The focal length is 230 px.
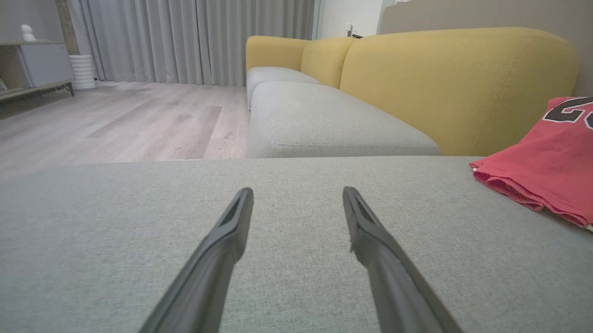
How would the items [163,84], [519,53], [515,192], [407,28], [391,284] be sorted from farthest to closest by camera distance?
1. [163,84]
2. [407,28]
3. [519,53]
4. [515,192]
5. [391,284]

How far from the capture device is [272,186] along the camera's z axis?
0.292 m

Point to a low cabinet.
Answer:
(41,63)

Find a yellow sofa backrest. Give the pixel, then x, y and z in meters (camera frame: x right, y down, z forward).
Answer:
[454, 78], at (0.494, -0.304, 0.688)

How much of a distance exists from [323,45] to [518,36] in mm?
1544

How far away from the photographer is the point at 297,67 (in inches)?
100.40

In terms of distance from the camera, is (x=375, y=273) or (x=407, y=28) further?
(x=407, y=28)

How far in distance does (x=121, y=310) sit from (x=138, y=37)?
12.689 ft

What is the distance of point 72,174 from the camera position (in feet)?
0.991

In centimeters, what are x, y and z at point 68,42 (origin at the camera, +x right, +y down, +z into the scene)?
(-242.1, -142.2, 224.8)

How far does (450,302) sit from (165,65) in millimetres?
3856

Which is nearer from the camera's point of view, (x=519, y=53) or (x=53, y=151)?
(x=519, y=53)

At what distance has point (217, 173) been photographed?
0.318 metres

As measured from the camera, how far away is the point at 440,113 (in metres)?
0.736

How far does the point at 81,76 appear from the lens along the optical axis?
2310 mm

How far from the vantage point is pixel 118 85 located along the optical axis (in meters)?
2.772

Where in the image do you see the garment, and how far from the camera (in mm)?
(546, 157), 305 mm

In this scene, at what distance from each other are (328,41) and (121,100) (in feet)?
6.614

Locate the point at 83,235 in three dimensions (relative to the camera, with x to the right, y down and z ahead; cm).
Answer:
(-19.5, 5.5, 19.8)

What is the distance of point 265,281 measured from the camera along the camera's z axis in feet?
0.563
